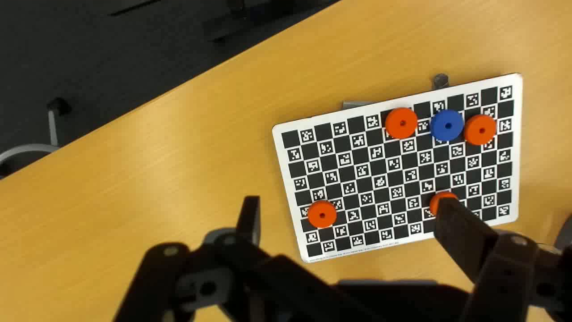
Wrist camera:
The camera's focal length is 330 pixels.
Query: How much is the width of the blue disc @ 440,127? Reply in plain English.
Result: For the blue disc @ 440,127, the width is 3.8 cm.
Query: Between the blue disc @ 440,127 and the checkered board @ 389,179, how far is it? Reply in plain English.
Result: Measured in 3D, the distance from the checkered board @ 389,179 to the blue disc @ 440,127 is 8.6 cm.
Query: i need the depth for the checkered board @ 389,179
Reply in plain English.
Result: The checkered board @ 389,179 appears at a camera distance of 41.6 cm.
